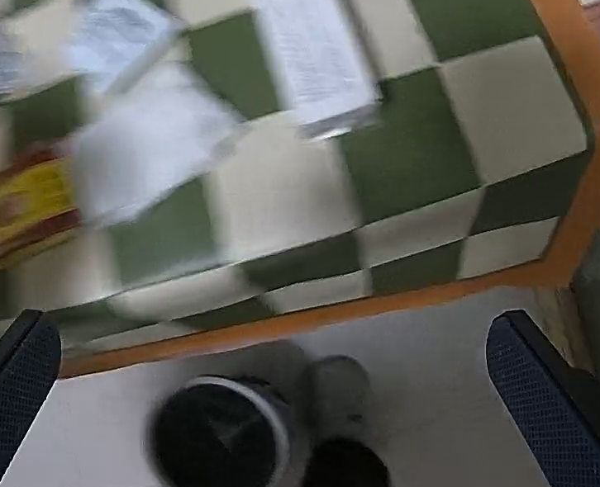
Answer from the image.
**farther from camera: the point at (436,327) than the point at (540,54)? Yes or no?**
yes

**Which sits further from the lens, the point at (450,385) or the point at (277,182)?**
the point at (450,385)

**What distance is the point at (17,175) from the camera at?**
30.5 centimetres

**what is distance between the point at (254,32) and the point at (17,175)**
18.5 centimetres

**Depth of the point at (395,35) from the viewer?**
29.2 centimetres

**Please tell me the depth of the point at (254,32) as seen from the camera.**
30.2 centimetres

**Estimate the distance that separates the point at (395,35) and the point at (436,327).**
86.2 centimetres

